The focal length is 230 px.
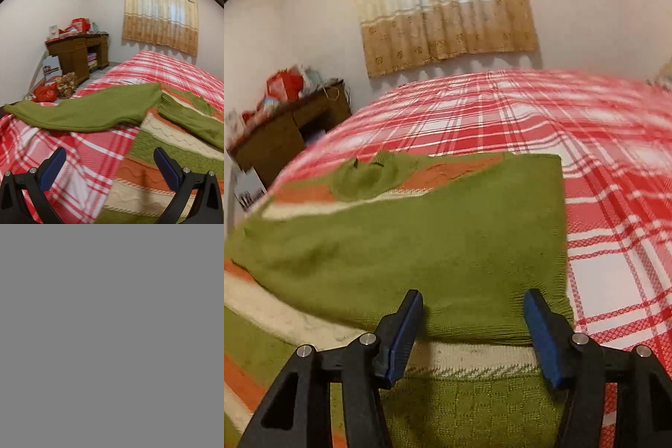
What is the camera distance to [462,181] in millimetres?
187

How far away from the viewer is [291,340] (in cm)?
11.5

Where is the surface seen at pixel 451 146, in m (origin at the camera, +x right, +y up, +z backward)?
(0.003, 0.099, -0.279)

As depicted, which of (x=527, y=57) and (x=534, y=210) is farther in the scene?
(x=527, y=57)

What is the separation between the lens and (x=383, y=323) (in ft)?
0.28

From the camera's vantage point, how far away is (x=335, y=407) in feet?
0.26

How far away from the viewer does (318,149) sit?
435mm

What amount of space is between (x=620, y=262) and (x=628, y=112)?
1.366ft

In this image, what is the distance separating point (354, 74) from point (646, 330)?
236.5 cm

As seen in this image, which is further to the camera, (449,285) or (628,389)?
(449,285)

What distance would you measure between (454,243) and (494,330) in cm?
6.2

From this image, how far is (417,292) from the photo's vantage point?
0.355 feet

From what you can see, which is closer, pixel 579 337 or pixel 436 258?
pixel 579 337

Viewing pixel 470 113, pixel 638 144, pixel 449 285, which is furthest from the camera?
pixel 470 113

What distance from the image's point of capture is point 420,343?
10.5cm

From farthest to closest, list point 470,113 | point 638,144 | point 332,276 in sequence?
point 470,113 > point 638,144 > point 332,276

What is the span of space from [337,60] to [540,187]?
2.35 meters

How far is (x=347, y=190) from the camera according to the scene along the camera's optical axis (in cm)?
23.7

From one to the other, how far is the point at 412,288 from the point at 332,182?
0.659 ft

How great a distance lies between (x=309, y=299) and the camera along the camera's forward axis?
0.435 feet

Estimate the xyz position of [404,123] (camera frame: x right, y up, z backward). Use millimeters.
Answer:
(-87, 191, -402)

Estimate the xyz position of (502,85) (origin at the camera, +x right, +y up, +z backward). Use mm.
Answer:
(145, 403, -557)

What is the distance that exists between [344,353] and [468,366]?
5.7 centimetres
